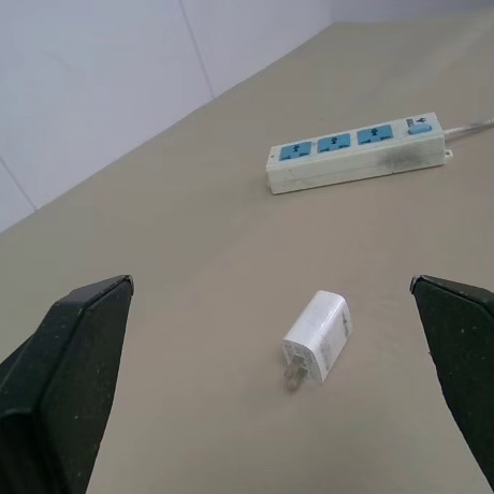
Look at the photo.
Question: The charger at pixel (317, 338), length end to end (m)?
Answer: 0.06 metres.

